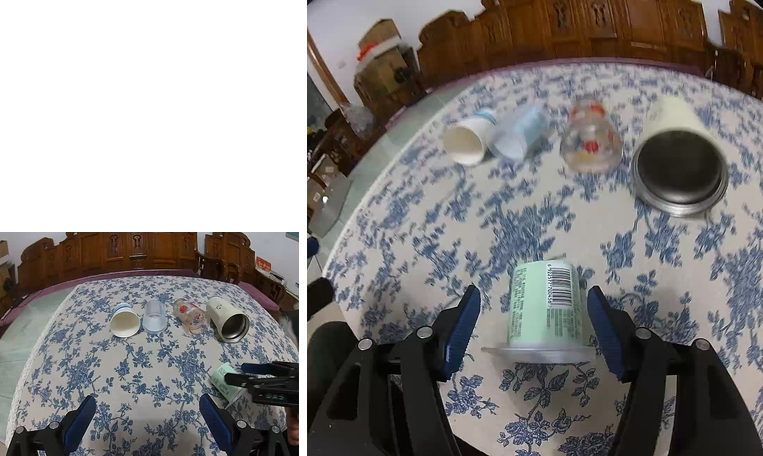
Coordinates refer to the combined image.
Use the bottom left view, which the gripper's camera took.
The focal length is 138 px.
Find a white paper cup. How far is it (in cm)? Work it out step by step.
Pixel: (124, 322)
Edges: (112, 316), (140, 327)
Size in pixels = √((140 - 112)² + (327 - 316)²) = 30 px
True size ≈ 6.9 cm
Depth = focal length × true size / size in pixels = 138 × 6.9 / 30 = 31.7 cm
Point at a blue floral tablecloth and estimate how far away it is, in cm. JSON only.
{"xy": [126, 362], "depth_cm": 28.2}
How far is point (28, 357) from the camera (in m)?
0.293
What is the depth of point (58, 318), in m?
0.406
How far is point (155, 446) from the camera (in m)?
0.180
